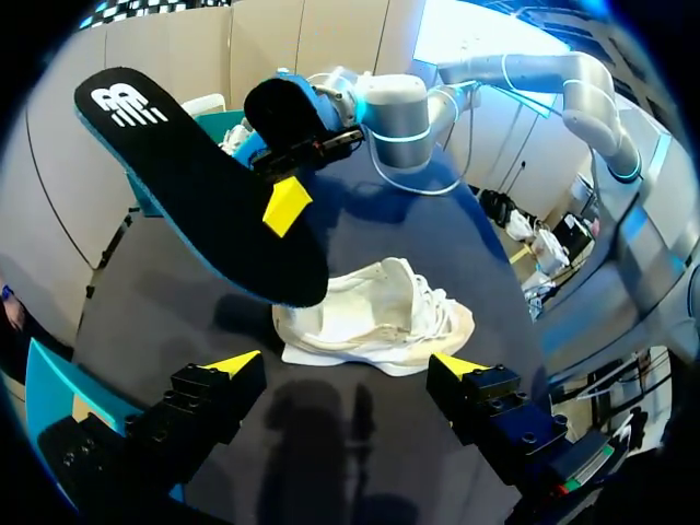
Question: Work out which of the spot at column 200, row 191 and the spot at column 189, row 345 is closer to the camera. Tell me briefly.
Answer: The spot at column 200, row 191, it seems.

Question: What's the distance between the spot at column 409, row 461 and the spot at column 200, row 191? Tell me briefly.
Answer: Estimated: 36.3 centimetres.

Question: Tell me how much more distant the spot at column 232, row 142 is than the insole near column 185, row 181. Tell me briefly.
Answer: Roughly 35.8 centimetres.

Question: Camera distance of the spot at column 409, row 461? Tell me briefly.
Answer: Depth: 22.2 centimetres.

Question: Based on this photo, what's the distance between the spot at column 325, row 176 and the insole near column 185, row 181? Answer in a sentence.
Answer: It comes to 52.0 centimetres.

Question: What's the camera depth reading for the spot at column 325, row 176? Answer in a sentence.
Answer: The depth is 57.5 centimetres.

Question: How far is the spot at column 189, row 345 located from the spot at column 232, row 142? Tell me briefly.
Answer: Looks like 45.8 centimetres.

